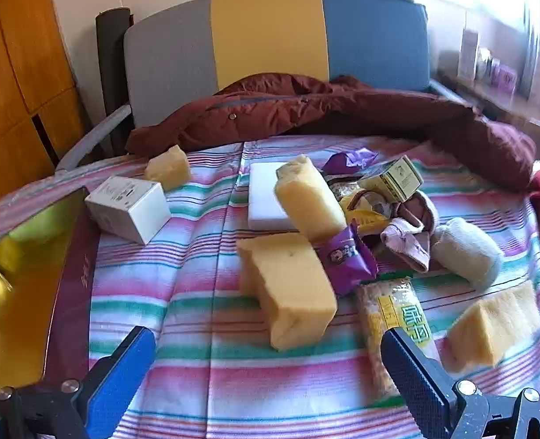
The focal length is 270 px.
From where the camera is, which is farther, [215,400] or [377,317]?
[377,317]

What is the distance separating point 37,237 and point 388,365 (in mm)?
458

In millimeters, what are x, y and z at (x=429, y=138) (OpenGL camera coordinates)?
(269, 145, -389)

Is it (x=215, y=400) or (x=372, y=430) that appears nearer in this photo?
(x=372, y=430)

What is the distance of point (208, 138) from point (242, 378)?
13.39 inches

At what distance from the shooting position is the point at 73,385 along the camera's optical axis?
0.185ft

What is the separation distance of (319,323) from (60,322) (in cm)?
20.1

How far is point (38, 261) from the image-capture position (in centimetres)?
28.5

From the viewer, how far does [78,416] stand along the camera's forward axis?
0.045 m

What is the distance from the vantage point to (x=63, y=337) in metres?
0.154

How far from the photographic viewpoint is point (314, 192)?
0.648 ft

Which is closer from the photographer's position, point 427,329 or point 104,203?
point 427,329

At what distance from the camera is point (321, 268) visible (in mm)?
180

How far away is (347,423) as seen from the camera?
0.438 feet

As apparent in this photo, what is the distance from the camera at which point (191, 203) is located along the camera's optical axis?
33.3 centimetres

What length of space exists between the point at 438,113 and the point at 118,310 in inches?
19.09

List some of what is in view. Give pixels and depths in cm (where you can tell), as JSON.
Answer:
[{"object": "white carton", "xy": [128, 209], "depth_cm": 24.5}, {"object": "white foam slab", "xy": [262, 200], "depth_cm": 27.5}, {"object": "maroon jacket", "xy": [313, 112], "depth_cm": 40.2}, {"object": "yellow sponge block", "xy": [291, 288], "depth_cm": 15.9}, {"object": "purple snack packet", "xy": [346, 258], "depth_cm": 18.9}, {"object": "cracker packet", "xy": [392, 324]}]

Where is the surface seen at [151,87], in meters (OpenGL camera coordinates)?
(-0.435, 0.505, -0.862)
